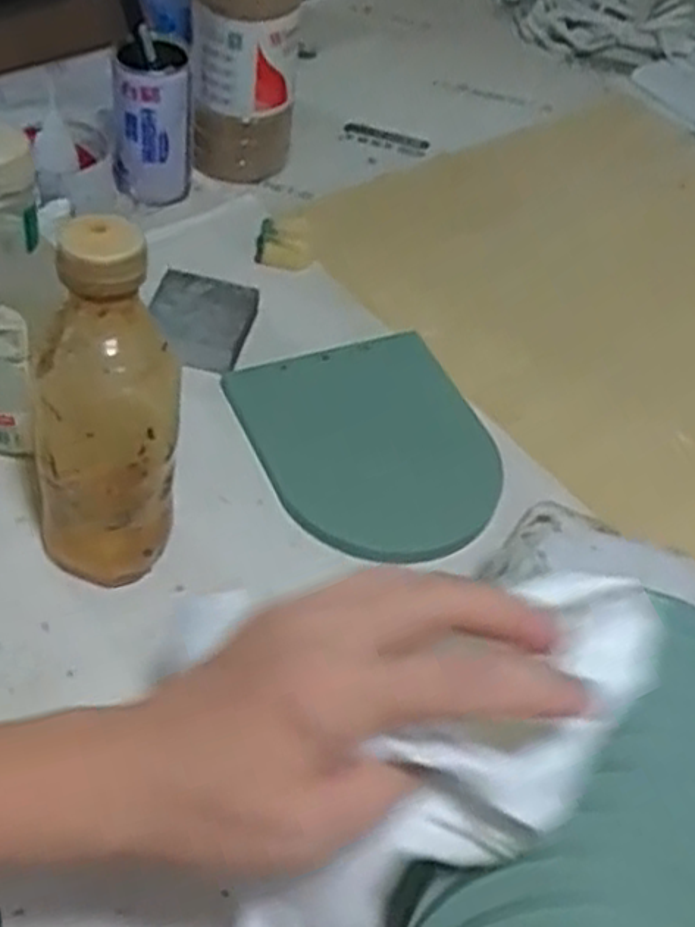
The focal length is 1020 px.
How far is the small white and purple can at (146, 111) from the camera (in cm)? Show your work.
Edges: (154, 35), (154, 206)
Actual size: about 13.7 cm
Apparent size = 206 - 35 = 171 px
Distance = focal length * actual size / apparent size = 1020 * 13.7 / 171 = 81.7 cm
